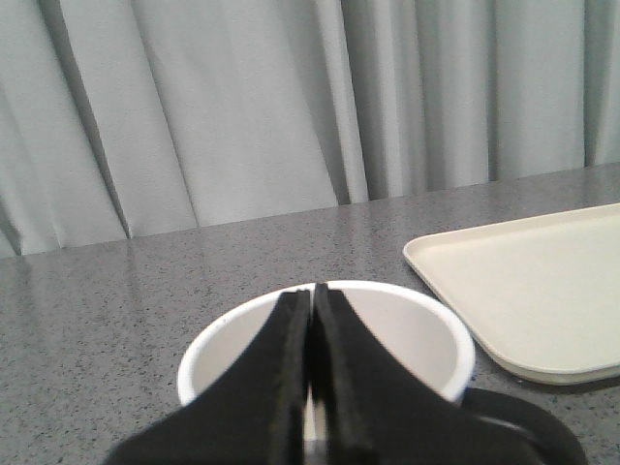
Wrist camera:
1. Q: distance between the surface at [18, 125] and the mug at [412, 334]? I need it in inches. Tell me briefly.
About 22.4 inches.
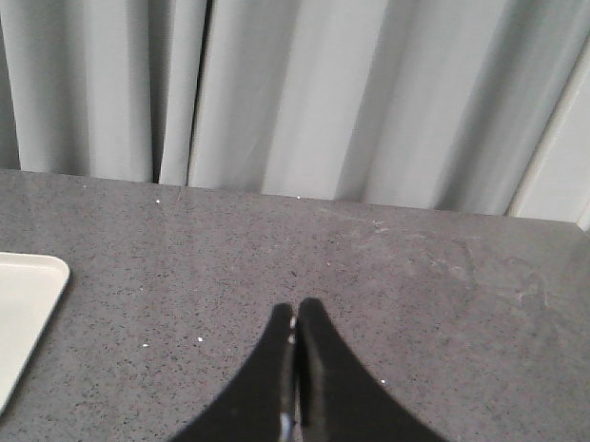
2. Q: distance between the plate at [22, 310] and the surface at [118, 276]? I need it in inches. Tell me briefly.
About 3.9 inches.
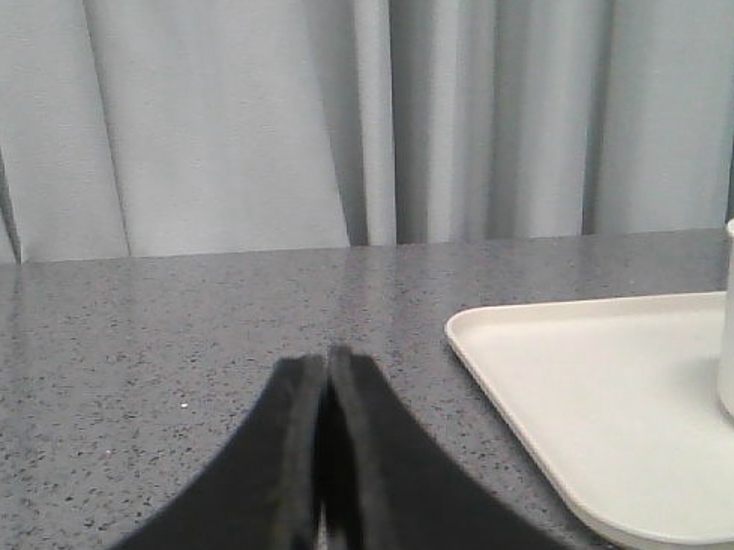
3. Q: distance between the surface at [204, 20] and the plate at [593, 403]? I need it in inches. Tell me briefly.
About 16.3 inches.
